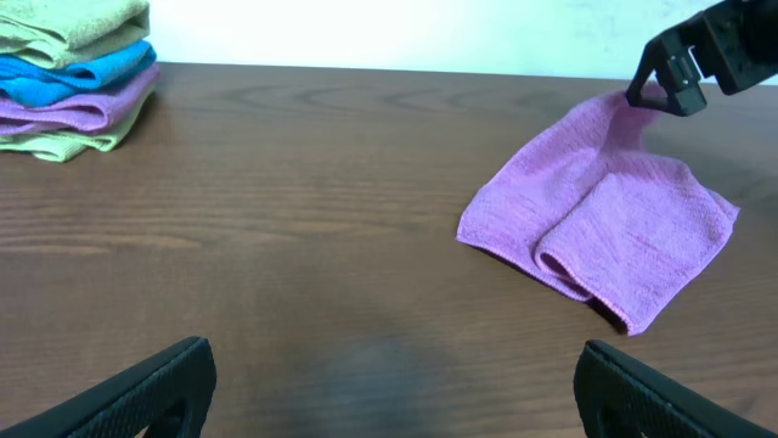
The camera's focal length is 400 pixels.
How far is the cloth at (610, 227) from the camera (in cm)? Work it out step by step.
Physical size: about 17.9 cm
Opposite edges: (525, 144), (677, 292)
Apparent size = sqrt((677 - 525)^2 + (292 - 144)^2) = 212 px
Distance from the camera = focal length * physical size / apparent size = 400 * 17.9 / 212 = 33.8 cm
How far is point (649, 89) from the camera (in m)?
0.333
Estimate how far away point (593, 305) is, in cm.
30.7
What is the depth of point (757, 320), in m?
0.318
